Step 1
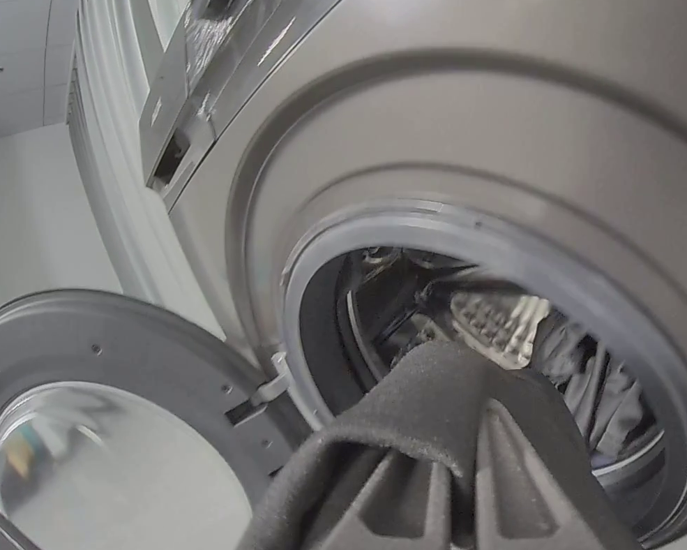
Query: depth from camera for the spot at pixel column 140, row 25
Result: around 1175 millimeters
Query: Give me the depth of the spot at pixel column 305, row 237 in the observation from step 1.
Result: around 242 millimeters
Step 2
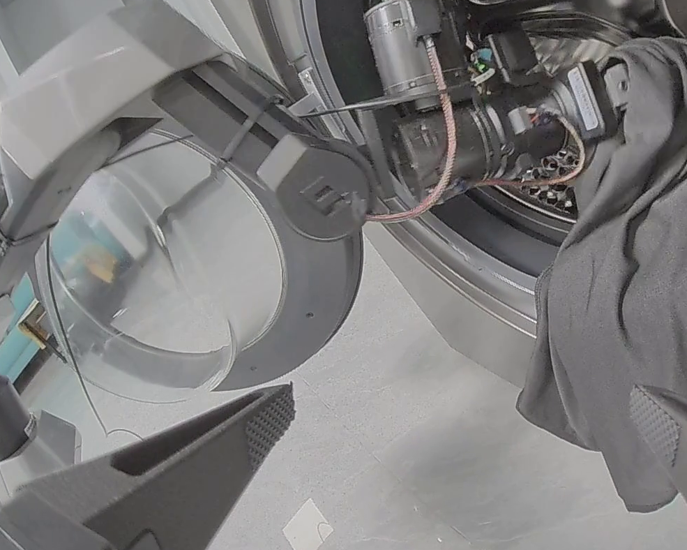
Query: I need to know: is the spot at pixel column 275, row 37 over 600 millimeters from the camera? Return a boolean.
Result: false
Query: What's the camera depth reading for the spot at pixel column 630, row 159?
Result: around 165 millimeters
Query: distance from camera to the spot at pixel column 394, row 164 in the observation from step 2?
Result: around 200 millimeters
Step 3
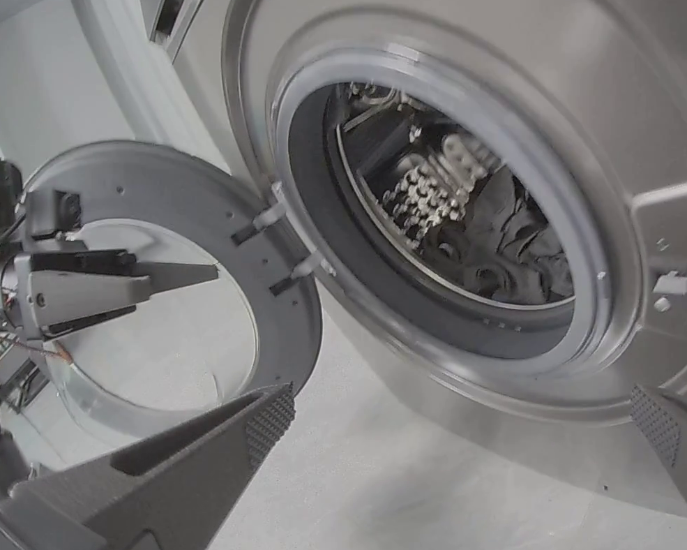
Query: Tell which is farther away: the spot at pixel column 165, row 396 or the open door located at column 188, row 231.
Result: the spot at pixel column 165, row 396
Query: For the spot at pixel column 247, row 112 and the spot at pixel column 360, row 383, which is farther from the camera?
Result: the spot at pixel column 360, row 383
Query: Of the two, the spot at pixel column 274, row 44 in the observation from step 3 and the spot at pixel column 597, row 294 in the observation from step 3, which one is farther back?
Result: the spot at pixel column 274, row 44 in the observation from step 3
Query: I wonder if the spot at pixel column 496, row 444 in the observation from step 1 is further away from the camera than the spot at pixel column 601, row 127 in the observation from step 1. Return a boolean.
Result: false
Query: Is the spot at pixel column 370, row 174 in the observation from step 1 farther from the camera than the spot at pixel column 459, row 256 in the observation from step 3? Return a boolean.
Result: false
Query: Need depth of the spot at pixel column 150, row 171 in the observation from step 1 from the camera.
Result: around 392 millimeters
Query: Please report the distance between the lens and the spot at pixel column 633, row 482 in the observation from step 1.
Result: around 209 millimeters
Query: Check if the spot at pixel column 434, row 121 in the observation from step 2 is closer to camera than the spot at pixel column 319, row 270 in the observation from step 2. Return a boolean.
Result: true
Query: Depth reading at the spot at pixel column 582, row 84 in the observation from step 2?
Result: around 172 millimeters
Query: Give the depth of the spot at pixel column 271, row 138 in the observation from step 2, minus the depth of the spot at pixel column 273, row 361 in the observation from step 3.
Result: -294 millimeters
